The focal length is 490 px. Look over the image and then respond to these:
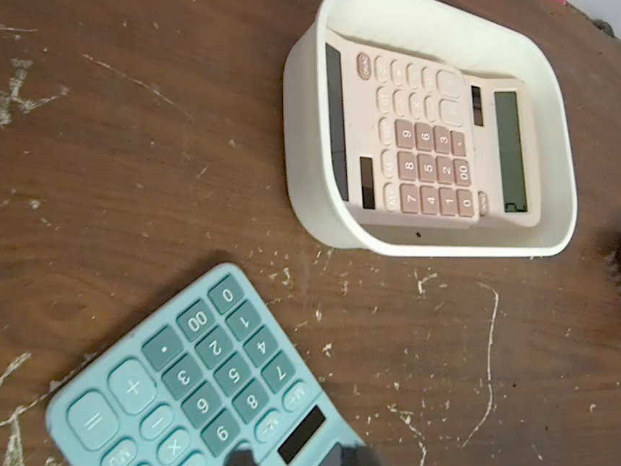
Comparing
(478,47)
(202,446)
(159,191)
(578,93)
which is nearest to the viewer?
(202,446)

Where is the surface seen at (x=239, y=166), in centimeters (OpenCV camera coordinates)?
(-4.6, -4.0, 30.6)

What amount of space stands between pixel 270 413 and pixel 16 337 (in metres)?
0.133

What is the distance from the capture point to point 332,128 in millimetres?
309

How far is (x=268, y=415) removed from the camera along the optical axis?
272 millimetres

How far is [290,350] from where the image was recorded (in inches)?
11.39

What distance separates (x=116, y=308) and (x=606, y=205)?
1.696ft

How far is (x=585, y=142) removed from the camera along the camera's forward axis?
0.539m

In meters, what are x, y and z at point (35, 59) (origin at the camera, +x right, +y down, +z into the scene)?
(-0.146, -0.086, 0.247)

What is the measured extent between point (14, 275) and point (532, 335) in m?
0.406

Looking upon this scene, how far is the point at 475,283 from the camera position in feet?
1.361

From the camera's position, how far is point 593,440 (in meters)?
0.478

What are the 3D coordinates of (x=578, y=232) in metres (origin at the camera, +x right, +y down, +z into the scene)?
(0.272, -0.002, 0.509)

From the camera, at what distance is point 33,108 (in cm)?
24.5

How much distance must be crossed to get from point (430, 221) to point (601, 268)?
285 millimetres

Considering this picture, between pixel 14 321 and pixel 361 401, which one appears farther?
pixel 361 401

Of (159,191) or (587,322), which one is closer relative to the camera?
(159,191)

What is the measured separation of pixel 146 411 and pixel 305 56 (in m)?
0.205

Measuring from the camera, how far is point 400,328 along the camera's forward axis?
36.5cm

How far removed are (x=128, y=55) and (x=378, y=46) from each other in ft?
0.602

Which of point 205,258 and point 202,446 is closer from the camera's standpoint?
point 202,446

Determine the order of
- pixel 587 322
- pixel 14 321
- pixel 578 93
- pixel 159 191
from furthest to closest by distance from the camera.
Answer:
1. pixel 578 93
2. pixel 587 322
3. pixel 159 191
4. pixel 14 321

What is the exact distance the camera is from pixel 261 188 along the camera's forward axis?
0.314 m
